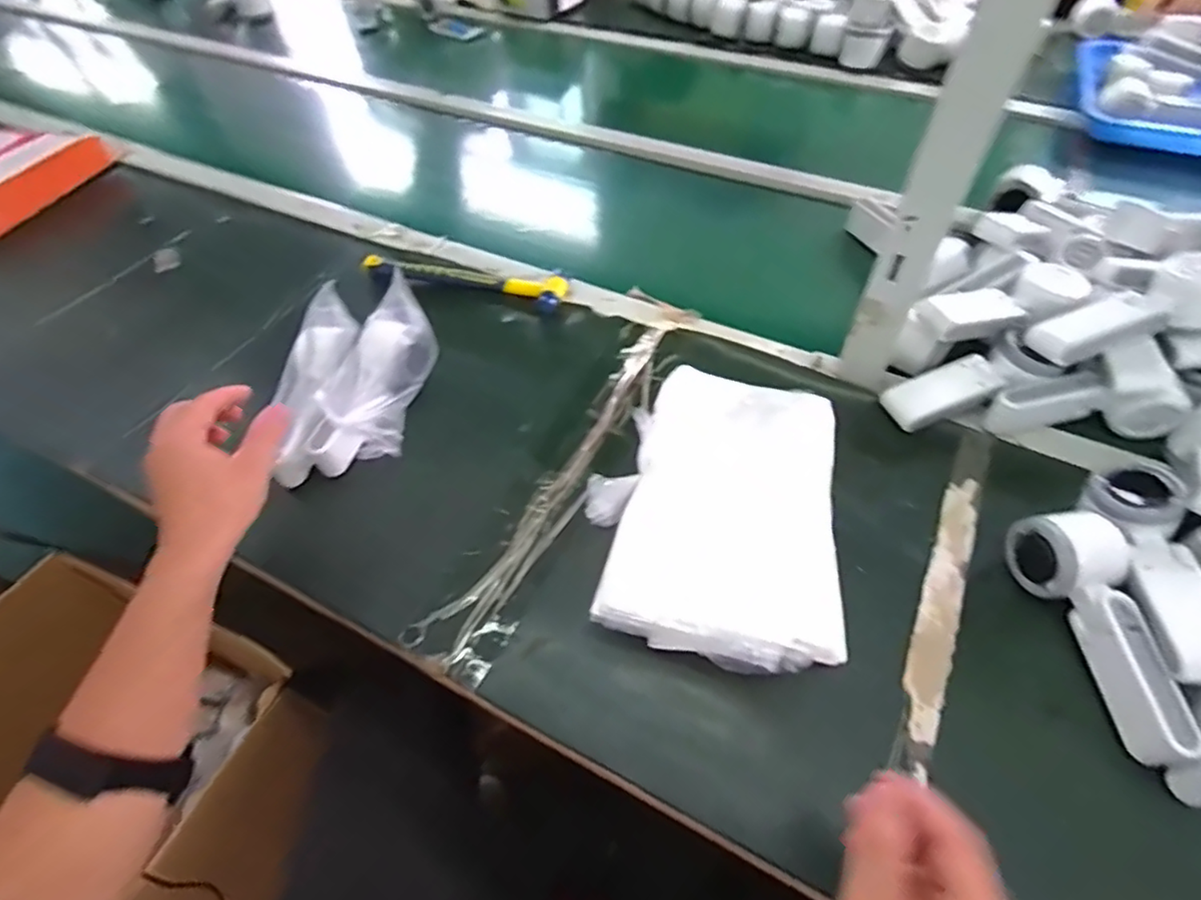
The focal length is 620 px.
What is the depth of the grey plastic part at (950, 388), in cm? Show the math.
Edge pixels: (889, 415), (997, 371)
Physical span ≈ 10.6 cm
Span in pixels = √((997 − 889)² + (415 − 371)²) = 117 px
Depth = focal length × physical span / span in pixels = 620 × 10.6 / 117 = 56.2 cm
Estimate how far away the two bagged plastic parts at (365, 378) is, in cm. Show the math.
Edge pixels: (400, 271), (321, 474)
Physical span ≈ 20.1 cm
Span in pixels = √((400 − 321)² + (474 − 271)²) = 218 px
Depth = focal length × physical span / span in pixels = 620 × 20.1 / 218 = 57.2 cm
